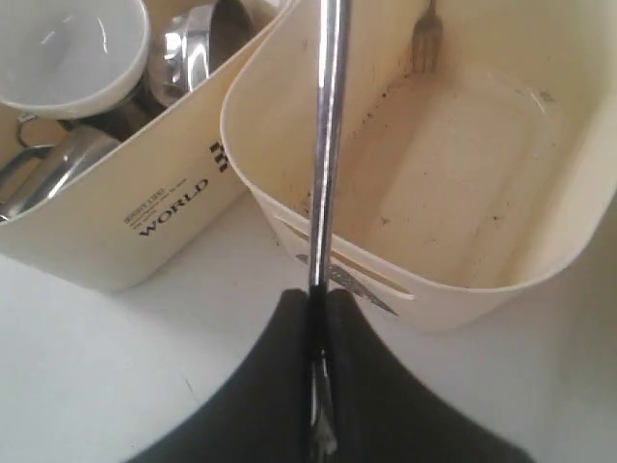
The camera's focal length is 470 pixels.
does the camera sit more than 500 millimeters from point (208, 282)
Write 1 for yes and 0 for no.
0

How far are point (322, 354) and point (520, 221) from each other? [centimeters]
29.8 centimeters.

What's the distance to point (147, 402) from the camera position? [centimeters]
30.8 centimeters.

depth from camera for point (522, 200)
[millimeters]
358 millimeters.

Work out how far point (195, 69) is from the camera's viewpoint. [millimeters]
303 millimeters.

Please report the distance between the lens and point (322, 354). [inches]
3.8 inches.

